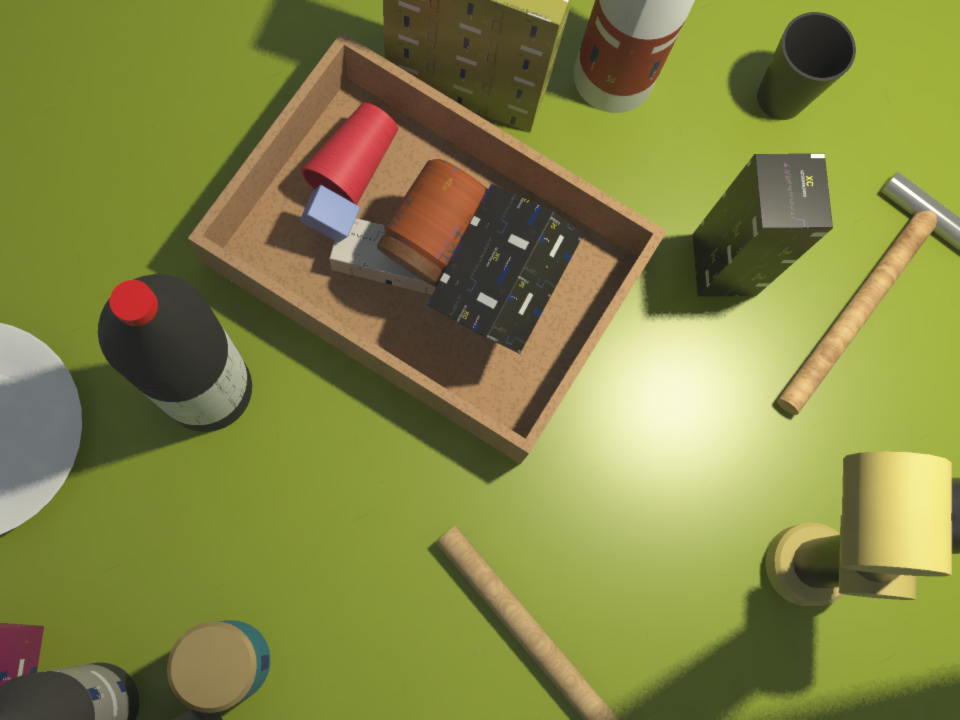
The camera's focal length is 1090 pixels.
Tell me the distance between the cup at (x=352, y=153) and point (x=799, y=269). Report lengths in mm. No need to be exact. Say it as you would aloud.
four hundred eighty millimetres
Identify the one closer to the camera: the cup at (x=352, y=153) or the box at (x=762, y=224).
the box
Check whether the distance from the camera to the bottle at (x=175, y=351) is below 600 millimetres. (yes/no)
no
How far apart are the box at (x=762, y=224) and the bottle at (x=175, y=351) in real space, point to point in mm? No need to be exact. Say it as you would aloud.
four hundred ninety-five millimetres
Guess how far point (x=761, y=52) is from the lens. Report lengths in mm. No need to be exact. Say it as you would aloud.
one thousand one hundred ninety-nine millimetres
